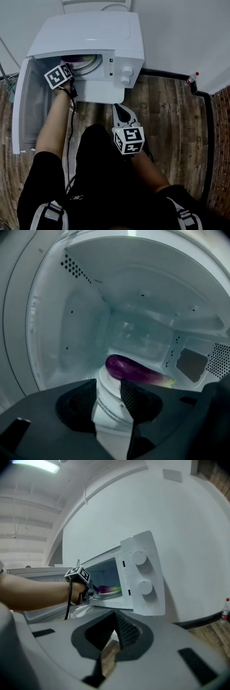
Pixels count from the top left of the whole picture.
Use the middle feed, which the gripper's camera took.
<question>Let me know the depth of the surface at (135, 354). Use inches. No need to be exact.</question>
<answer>The camera is 10 inches from the surface at (135, 354).</answer>
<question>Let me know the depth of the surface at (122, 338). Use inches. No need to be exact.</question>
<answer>The camera is 10 inches from the surface at (122, 338).</answer>
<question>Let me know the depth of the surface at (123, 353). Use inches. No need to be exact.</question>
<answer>The camera is 10 inches from the surface at (123, 353).</answer>
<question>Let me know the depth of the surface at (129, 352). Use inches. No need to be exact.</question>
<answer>The camera is 10 inches from the surface at (129, 352).</answer>
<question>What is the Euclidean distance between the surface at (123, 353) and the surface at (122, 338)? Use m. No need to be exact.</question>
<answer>That's roughly 0.05 meters.</answer>
